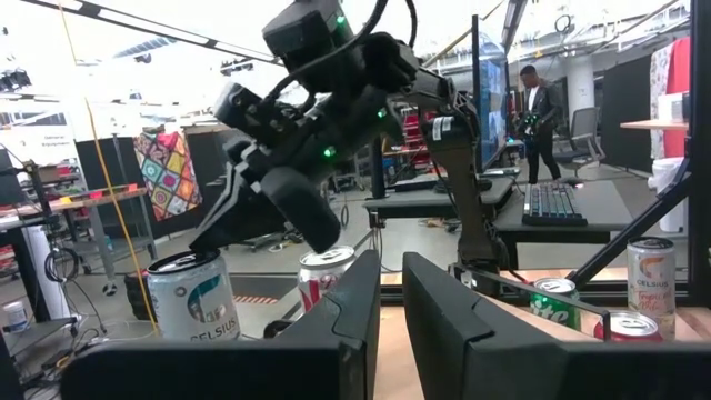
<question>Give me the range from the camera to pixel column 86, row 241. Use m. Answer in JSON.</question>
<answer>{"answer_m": 3.791}</answer>
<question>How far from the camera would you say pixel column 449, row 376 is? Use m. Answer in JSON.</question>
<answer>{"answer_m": 0.066}</answer>
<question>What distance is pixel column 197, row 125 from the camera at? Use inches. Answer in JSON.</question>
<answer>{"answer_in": 208.7}</answer>
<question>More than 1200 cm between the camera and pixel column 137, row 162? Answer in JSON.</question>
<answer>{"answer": false}</answer>
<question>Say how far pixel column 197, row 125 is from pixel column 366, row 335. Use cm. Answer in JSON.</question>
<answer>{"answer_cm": 588.1}</answer>
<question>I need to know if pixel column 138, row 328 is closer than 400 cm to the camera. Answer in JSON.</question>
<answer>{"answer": true}</answer>
